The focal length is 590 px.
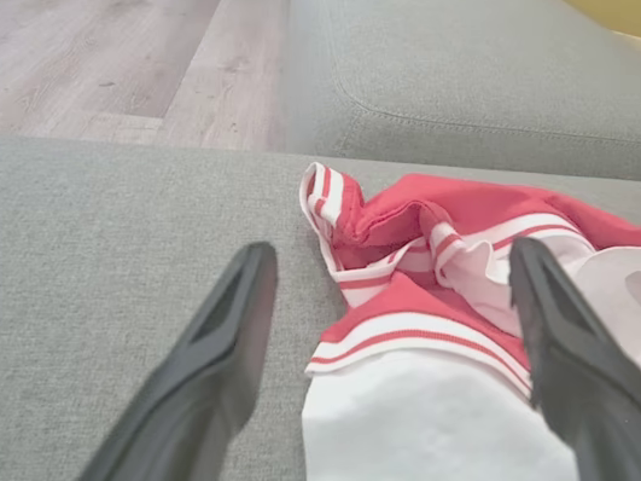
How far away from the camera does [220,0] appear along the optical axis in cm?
200.4

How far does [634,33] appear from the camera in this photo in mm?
1012

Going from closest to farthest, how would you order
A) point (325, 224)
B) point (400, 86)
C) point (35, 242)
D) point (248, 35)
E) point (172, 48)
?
point (325, 224) < point (35, 242) < point (400, 86) < point (172, 48) < point (248, 35)

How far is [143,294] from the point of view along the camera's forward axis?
27.3 centimetres

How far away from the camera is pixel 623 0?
1056mm

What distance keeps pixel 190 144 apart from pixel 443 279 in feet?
3.199

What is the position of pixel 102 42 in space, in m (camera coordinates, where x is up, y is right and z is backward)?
(0.508, -0.556, -1.551)

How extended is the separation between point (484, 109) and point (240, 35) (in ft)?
4.190

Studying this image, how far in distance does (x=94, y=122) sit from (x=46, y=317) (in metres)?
1.026

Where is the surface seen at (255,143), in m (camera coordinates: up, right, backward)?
(0.196, -0.127, -1.196)

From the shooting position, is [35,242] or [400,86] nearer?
[35,242]

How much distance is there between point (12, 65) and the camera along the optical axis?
4.479 ft

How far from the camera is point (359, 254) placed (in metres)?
0.265

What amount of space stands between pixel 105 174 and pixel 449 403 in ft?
0.851

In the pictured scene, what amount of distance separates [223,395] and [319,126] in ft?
1.928

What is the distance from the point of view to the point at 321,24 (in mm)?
818

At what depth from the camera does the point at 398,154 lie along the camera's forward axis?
59.6 centimetres

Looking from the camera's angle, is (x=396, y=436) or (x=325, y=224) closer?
(x=396, y=436)

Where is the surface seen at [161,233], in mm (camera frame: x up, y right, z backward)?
(4, -80, -312)

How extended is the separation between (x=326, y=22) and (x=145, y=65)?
77.3 centimetres

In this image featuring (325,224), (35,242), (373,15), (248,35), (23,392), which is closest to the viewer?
(23,392)

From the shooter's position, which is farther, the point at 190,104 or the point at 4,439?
the point at 190,104

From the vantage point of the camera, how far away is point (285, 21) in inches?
75.77
